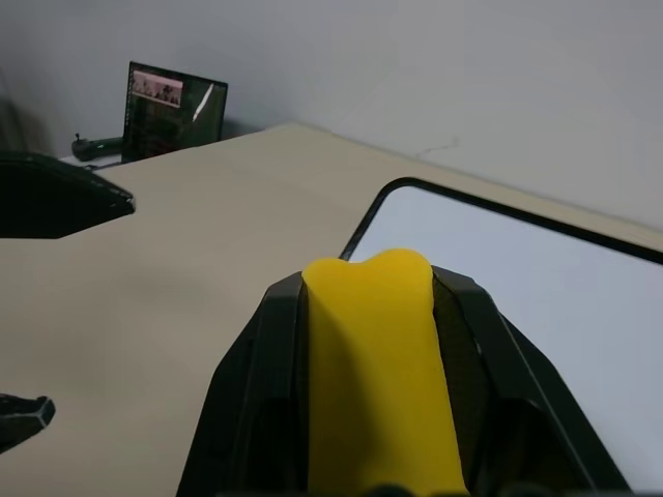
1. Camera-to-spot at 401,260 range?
Estimated at 3.7 inches.
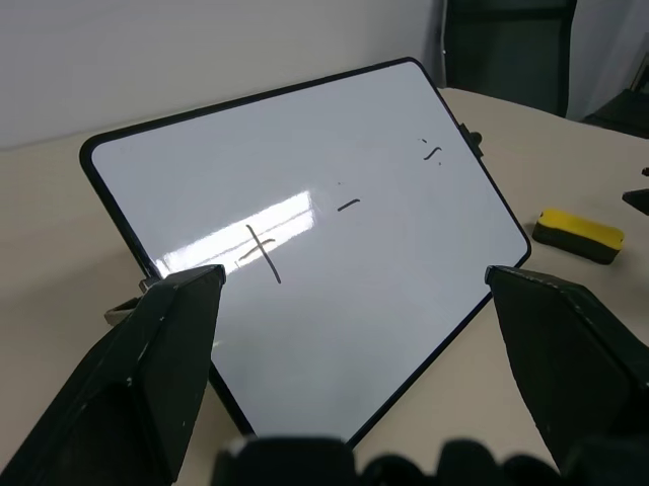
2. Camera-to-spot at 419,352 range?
Estimated at 9.6 inches.
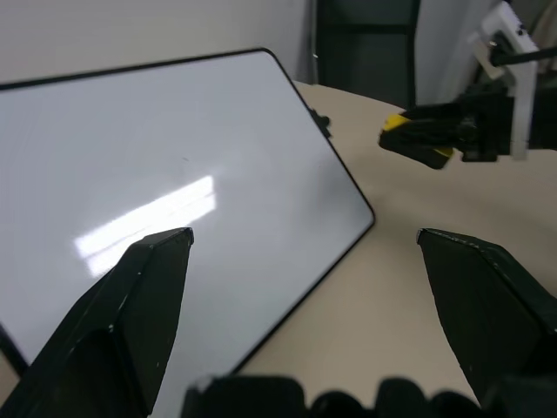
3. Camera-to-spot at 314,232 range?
Estimated at 10.6 inches.
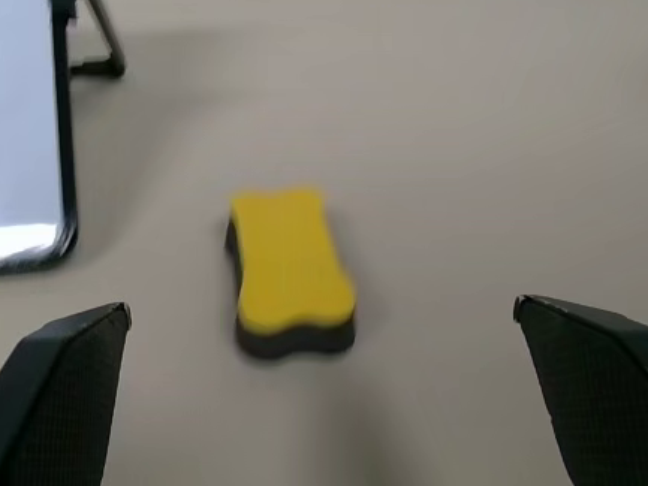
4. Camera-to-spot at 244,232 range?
Estimated at 7.9 inches.
